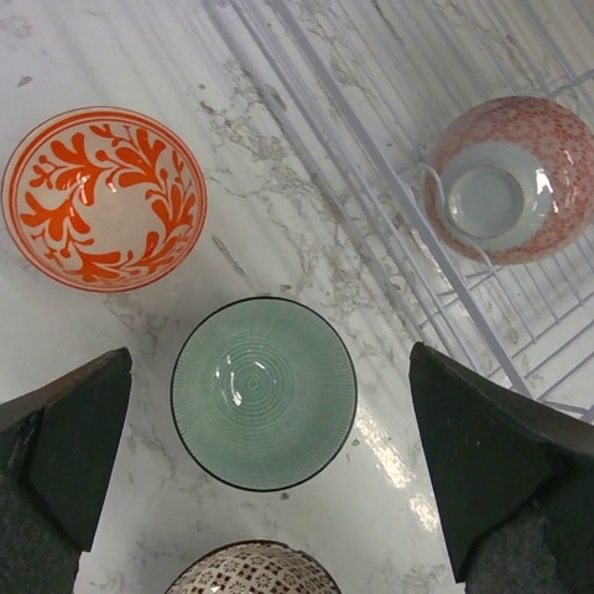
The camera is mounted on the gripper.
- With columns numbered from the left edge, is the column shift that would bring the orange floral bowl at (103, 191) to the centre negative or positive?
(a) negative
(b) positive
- b
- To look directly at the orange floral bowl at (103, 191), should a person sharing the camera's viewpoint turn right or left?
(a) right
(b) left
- b
